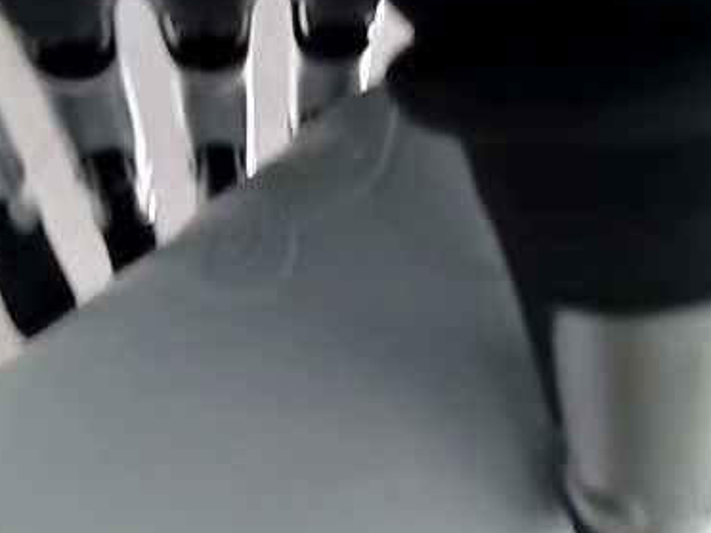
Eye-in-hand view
[INFO] estimated depth of the spot at (x=172, y=400): 4.1 in
[INFO] farther from camera (the spot at (x=299, y=291) vs the spot at (x=48, y=291)): the spot at (x=48, y=291)
[INFO] the spot at (x=543, y=329) camera range: 3.1 in
[INFO] the spot at (x=434, y=243) distance from the spot at (x=299, y=291): 1.0 in
[INFO] d(the spot at (x=172, y=400), the spot at (x=543, y=329)): 2.6 in
[INFO] true distance the spot at (x=48, y=291) to the spot at (x=622, y=258): 5.0 in
[INFO] the spot at (x=434, y=243) camera distance: 4.1 in
[INFO] distance from camera to the spot at (x=43, y=476): 4.0 in
